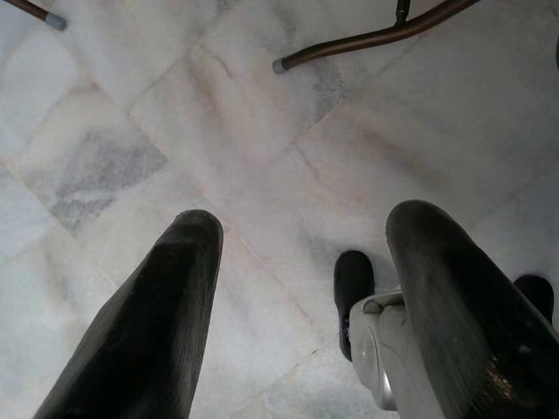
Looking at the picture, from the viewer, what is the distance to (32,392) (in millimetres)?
693

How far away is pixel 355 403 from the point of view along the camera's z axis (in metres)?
0.623

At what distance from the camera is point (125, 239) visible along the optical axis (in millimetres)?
675

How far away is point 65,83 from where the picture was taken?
695mm

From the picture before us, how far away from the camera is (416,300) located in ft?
0.273

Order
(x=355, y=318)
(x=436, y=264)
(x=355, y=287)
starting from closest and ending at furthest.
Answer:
(x=436, y=264) → (x=355, y=318) → (x=355, y=287)

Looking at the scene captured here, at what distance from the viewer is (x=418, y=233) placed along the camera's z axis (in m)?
0.087

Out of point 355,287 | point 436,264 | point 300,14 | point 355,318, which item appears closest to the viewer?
point 436,264

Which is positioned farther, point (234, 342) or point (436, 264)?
point (234, 342)

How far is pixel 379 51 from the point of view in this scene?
0.638 meters

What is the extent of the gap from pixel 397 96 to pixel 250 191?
0.317m

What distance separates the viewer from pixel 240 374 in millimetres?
644

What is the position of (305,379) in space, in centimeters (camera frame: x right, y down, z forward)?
(4.0, 30.2, 63.2)

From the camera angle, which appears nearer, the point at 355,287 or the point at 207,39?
the point at 355,287

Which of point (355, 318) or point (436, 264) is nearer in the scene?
point (436, 264)

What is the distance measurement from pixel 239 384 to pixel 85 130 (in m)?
0.567

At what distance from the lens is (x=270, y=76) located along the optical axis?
657 millimetres

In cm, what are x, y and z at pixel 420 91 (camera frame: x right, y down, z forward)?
(24.5, -21.3, 62.9)

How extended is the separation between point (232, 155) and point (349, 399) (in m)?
0.485

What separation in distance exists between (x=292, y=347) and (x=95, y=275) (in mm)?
400

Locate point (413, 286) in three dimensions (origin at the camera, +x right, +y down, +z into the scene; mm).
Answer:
(31, 18, 85)

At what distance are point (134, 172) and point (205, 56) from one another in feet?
0.851

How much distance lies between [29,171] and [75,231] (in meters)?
0.156
